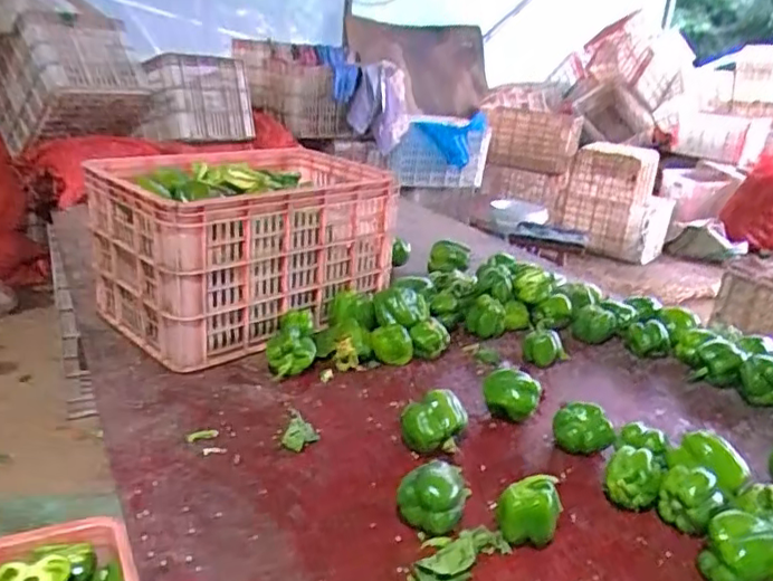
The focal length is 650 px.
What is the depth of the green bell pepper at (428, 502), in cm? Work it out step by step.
Edges: (434, 459), (434, 535)
Physical span: about 9.0 cm
Span in pixels = 535 - 459 = 76 px
Distance = focal length * physical span / span in pixels = 650 * 9.0 / 76 = 77.0 cm
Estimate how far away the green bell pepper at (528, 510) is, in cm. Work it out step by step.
Edges: (537, 474), (537, 547)
Physical span: about 8.4 cm
Span in pixels = 547 - 474 = 73 px
Distance = focal length * physical span / span in pixels = 650 * 8.4 / 73 = 74.8 cm
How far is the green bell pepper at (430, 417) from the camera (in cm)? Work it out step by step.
Edges: (400, 420), (468, 420)
Physical span: about 9.5 cm
Span in pixels = 468 - 400 = 68 px
Distance = focal length * physical span / span in pixels = 650 * 9.5 / 68 = 90.8 cm
